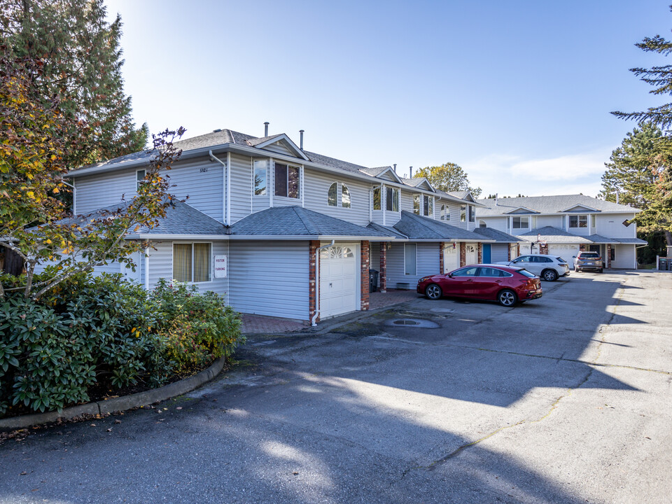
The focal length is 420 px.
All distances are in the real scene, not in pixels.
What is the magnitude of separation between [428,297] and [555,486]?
14.3 metres

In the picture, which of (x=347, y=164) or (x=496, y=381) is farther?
(x=347, y=164)

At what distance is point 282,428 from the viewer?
5.10 meters

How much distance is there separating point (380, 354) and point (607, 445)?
15.3 ft

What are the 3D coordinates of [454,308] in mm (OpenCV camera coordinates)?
(4304, 2048, 15531)

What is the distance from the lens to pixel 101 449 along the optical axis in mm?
4430

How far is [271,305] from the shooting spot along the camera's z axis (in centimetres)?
1312

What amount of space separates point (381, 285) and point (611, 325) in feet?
33.2

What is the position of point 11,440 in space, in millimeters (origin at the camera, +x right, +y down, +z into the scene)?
(-3605, 2094, 4562)

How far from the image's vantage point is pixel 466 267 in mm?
17593

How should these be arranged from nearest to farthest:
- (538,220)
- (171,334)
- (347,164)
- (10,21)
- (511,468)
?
(511,468) < (171,334) < (10,21) < (347,164) < (538,220)

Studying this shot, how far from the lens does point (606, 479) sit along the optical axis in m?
4.10

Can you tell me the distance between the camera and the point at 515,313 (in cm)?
1445

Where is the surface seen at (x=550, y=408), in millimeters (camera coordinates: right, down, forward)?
(2989, 2183, 6005)

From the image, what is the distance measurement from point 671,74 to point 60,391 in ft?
70.7

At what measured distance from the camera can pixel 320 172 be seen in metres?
16.7

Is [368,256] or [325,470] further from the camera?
[368,256]

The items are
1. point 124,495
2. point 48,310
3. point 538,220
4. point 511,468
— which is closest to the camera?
point 124,495

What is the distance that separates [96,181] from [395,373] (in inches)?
593

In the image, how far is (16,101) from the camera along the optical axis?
17.0ft

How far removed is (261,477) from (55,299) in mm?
3973

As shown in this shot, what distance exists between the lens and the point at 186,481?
3.85 m

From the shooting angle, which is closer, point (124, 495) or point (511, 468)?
point (124, 495)
